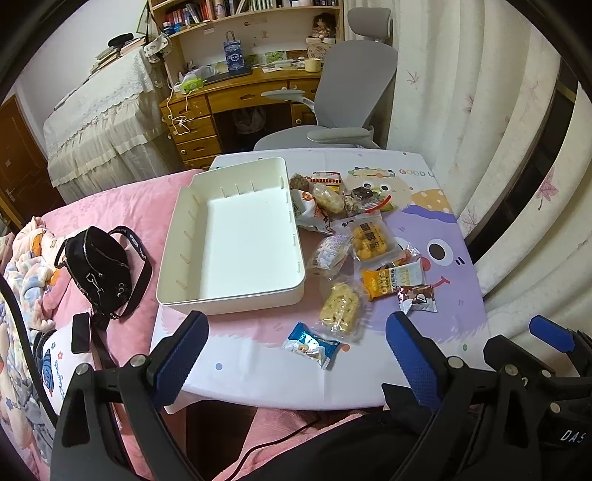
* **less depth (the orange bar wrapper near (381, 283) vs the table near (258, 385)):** the table
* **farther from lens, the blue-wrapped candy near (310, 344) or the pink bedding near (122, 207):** the pink bedding
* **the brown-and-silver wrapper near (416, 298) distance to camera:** 13.8 inches
